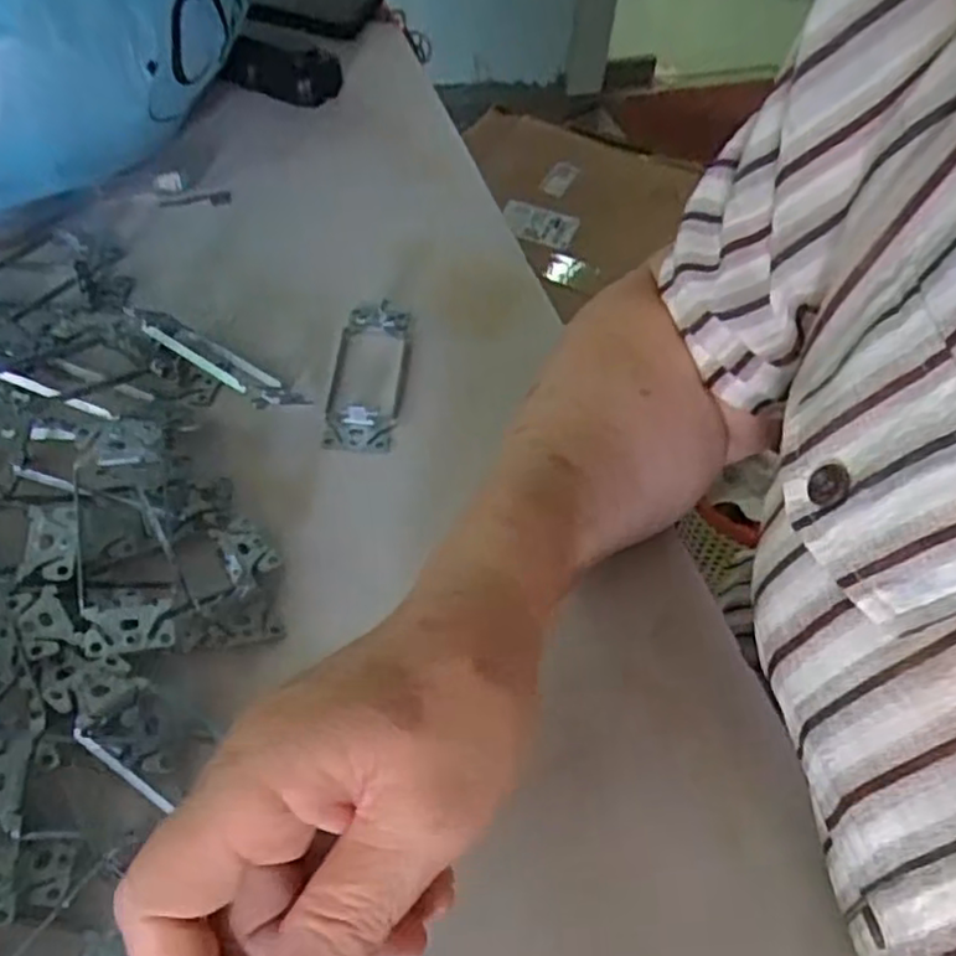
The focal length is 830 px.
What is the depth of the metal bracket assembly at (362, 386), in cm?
43.9
